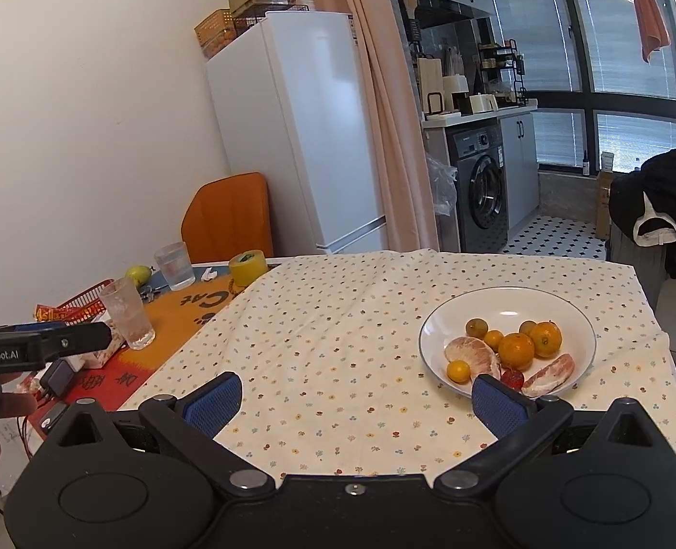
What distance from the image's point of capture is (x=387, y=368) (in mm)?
417

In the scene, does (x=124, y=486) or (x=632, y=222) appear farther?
(x=632, y=222)

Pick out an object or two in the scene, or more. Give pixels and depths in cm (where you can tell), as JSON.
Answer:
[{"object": "small red fruit", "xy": [513, 379]}, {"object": "white plate", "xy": [563, 309], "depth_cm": 37.7}]

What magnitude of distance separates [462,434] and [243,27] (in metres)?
1.429

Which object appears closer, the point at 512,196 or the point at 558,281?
the point at 558,281

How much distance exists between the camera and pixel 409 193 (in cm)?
139.1

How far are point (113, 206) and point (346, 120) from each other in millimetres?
953

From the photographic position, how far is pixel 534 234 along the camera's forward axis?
227.1cm

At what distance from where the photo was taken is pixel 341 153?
1227mm

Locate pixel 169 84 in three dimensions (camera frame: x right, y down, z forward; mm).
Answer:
(-714, -801, 1234)

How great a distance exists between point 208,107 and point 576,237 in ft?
7.808

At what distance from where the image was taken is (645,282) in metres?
0.915

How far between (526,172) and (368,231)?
1624 millimetres

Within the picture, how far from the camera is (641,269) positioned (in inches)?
35.98

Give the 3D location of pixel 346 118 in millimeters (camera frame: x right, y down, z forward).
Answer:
(27, -564, 1208)

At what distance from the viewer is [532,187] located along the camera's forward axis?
2382 millimetres

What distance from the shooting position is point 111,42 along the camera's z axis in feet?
3.298

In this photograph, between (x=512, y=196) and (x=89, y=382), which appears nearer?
(x=89, y=382)
